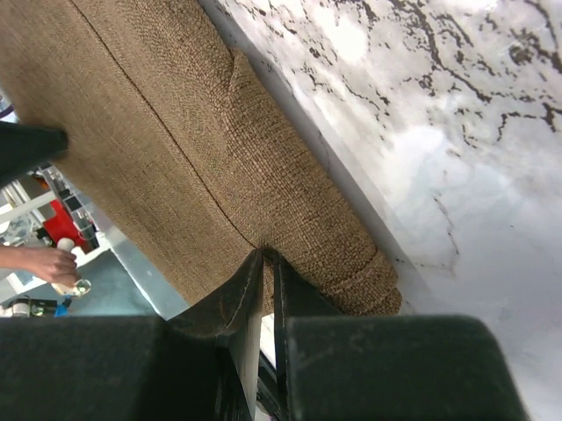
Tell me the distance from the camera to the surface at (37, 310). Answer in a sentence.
I'd estimate 82.5 cm.
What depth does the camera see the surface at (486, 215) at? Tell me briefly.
7.5 cm or so.
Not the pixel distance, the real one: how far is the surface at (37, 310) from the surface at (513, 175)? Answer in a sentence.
The distance is about 102.2 cm.
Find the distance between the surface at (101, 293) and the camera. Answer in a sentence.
The depth is 93.9 cm.
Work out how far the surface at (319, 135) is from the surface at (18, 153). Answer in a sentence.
The distance is about 17.0 cm.
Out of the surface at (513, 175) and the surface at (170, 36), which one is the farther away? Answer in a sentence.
The surface at (170, 36) is deeper.
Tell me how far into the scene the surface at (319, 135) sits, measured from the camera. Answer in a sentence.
Its depth is about 10.0 cm.
